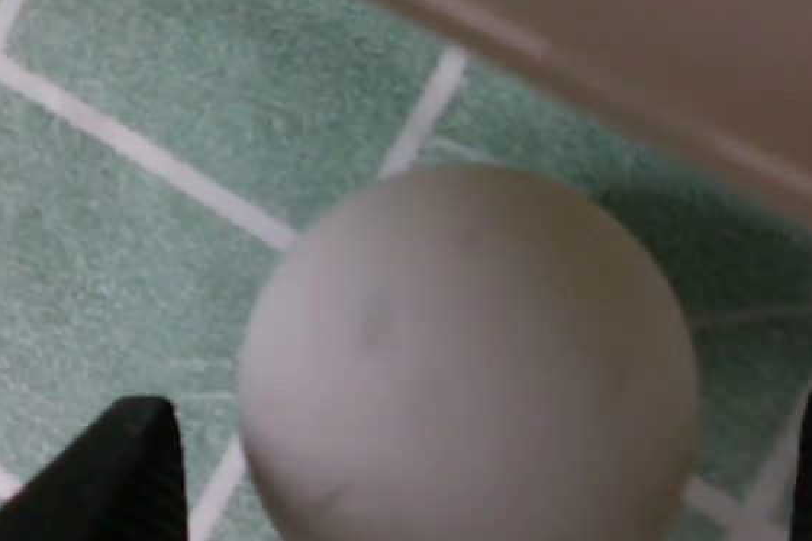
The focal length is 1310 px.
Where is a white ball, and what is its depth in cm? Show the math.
Pixel: (467, 361)
Edge pixels: (239, 399), (696, 399)
Apparent span = 696 − 239 = 457 px
Real span ≈ 3.8 cm
Depth = focal length × real span / apparent span = 1310 × 3.8 / 457 = 10.9 cm
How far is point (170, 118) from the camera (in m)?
0.150
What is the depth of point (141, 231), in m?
0.149
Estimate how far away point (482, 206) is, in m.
0.110
